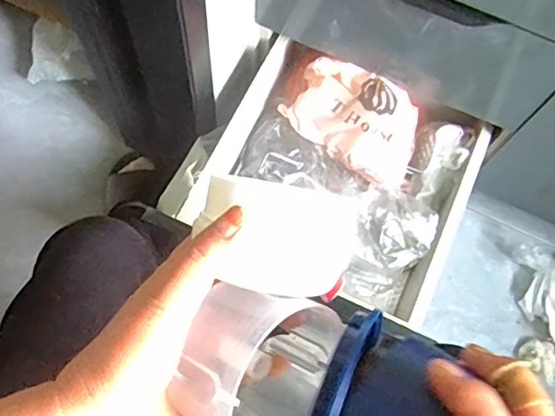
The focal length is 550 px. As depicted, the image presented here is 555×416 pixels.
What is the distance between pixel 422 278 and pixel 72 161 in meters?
0.696

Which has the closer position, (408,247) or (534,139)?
(408,247)

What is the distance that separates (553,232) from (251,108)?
66.3 centimetres

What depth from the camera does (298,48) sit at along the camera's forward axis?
981mm

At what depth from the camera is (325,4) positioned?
102.8 centimetres

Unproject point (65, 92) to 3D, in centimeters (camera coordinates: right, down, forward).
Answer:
(-42.8, -23.3, 111.5)

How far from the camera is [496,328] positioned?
40.67 inches

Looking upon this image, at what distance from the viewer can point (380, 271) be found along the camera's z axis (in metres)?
0.787

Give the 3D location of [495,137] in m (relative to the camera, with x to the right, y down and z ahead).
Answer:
(0.356, -0.115, 0.900)

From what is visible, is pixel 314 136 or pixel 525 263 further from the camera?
pixel 525 263

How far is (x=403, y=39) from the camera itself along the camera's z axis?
102.0cm

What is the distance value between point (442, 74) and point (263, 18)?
33.2cm

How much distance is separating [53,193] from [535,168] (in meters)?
0.960

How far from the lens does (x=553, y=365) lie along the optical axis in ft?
3.221

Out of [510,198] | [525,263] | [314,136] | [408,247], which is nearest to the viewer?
[408,247]

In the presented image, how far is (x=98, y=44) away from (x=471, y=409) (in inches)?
28.36

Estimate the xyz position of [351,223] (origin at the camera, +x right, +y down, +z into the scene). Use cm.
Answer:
(10.7, 2.2, 79.5)

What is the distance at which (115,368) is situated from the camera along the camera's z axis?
0.254m

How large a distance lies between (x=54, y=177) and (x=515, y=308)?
2.995 ft

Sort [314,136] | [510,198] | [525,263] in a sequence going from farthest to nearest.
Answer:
[510,198], [525,263], [314,136]

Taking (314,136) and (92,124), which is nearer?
(314,136)

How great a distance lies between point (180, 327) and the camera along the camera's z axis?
26.5 cm

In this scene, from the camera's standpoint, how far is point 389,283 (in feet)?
2.646
